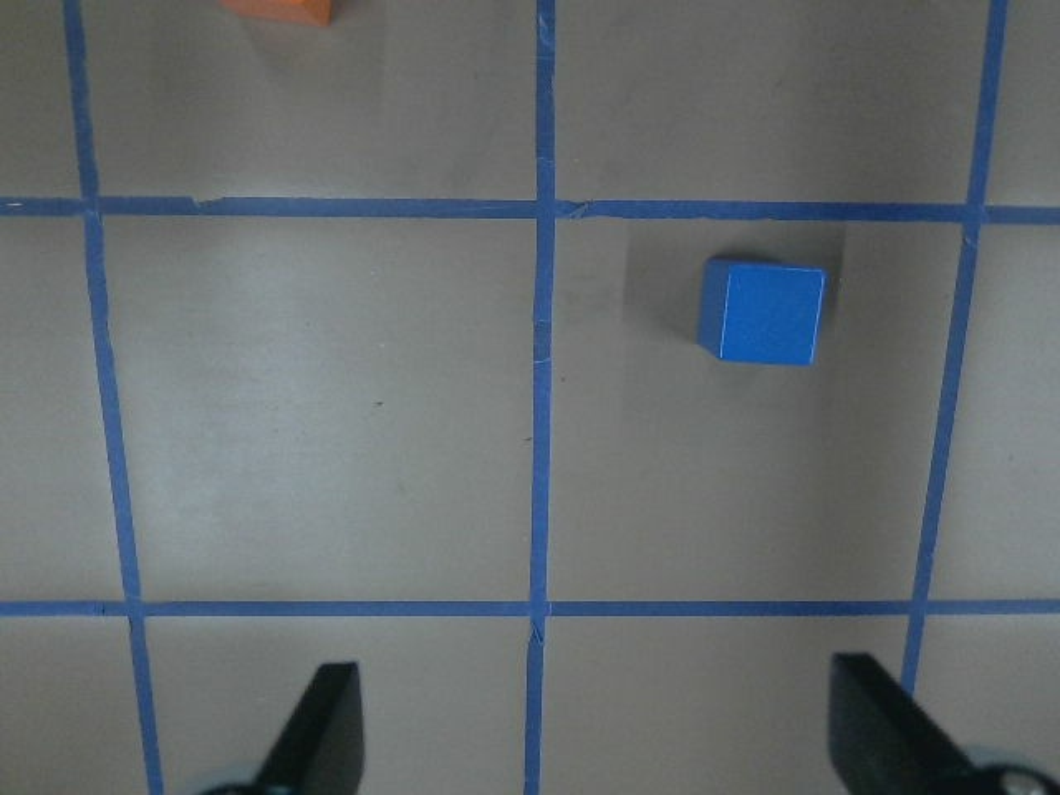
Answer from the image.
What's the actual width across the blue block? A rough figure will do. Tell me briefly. 0.07 metres or so.
